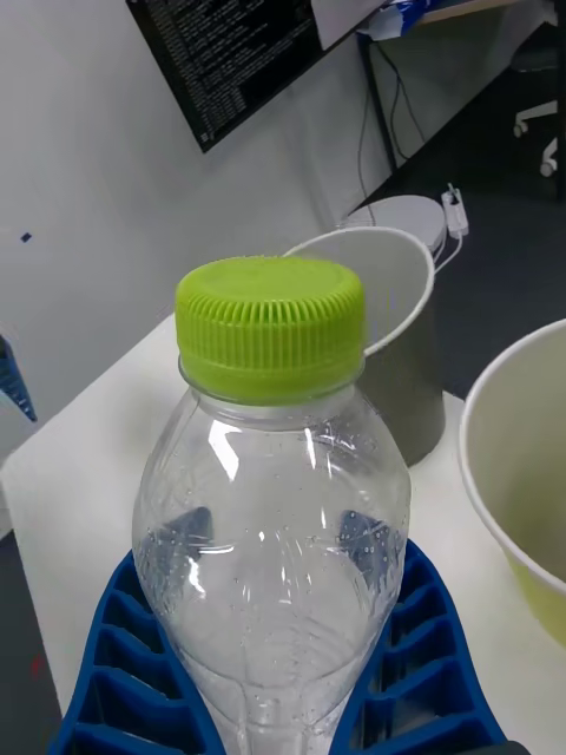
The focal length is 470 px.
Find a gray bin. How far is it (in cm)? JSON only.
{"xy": [401, 373], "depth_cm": 42.5}
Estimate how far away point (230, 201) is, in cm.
196.6
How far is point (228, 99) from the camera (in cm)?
149.3
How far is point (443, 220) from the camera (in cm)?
203.3
